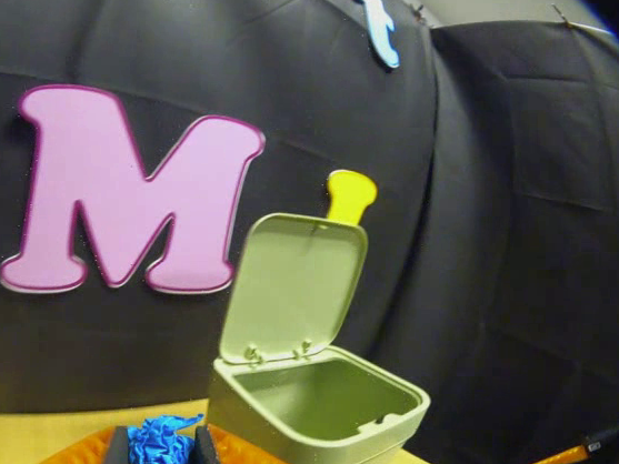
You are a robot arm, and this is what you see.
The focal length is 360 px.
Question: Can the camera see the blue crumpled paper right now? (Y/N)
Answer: Y

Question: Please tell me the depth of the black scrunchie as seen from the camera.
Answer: I don't see any black scrunchie in this image.

